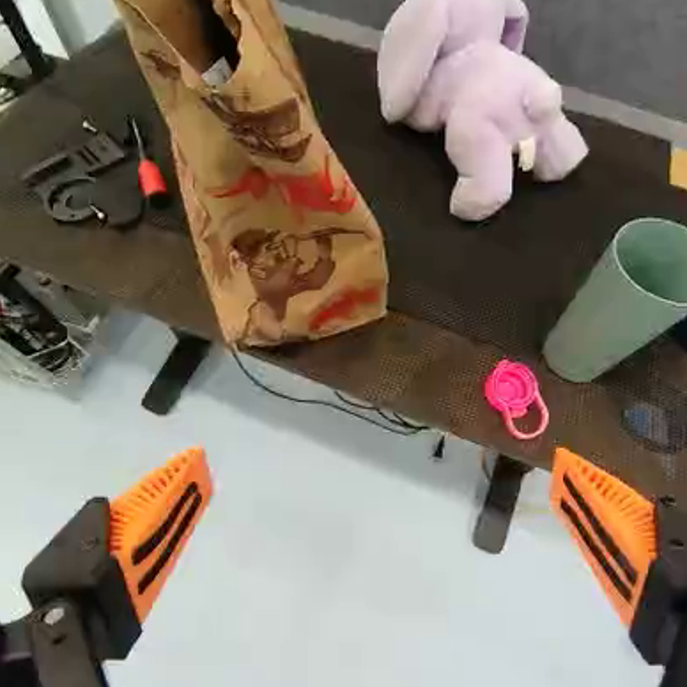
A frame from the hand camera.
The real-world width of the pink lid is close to 2 in.
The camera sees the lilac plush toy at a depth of 20 in.
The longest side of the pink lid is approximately 3 in.
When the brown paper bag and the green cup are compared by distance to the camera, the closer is the brown paper bag.
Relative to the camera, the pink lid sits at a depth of 18 in.
